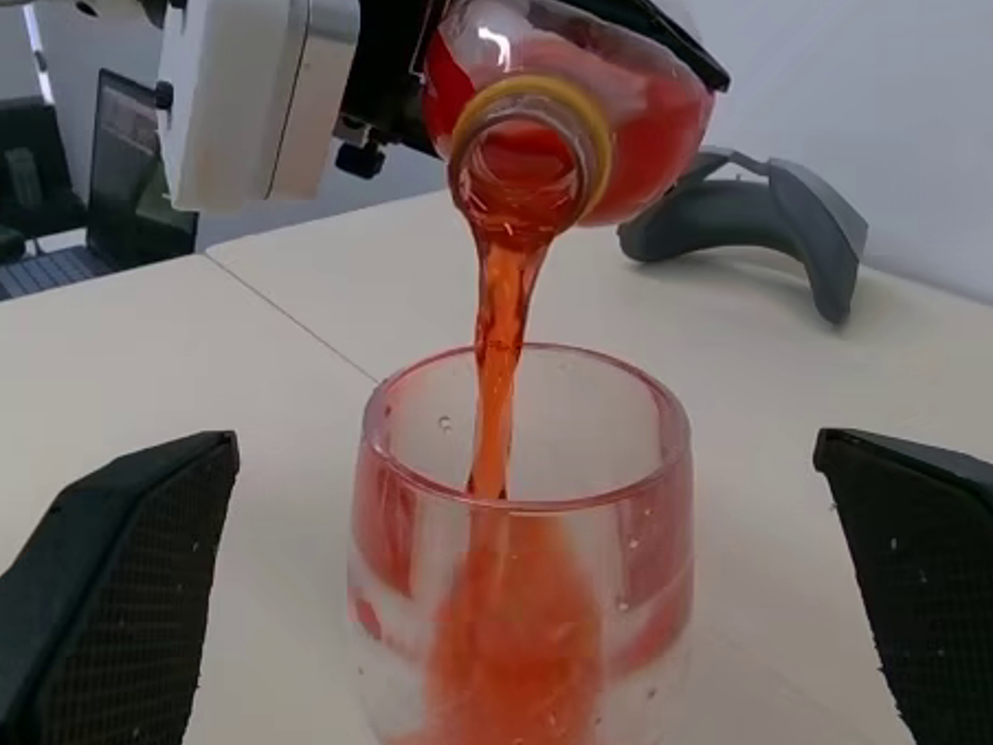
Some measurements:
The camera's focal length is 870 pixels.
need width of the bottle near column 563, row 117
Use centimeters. 6.2 cm.
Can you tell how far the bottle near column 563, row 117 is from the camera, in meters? 0.167 m.
